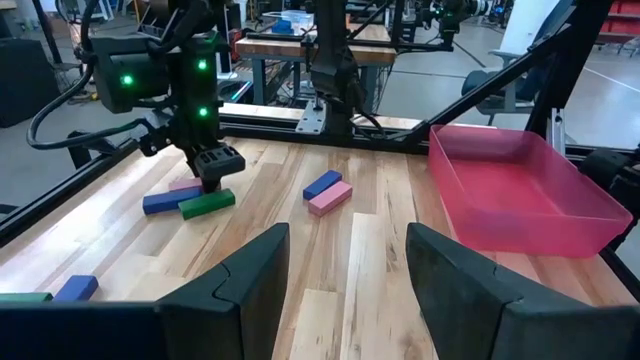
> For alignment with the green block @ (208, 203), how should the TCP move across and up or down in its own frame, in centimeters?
It's 16.8 cm left and 12.4 cm down in the gripper's frame.
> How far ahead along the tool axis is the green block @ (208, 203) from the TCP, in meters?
Around 0.313 m forward.
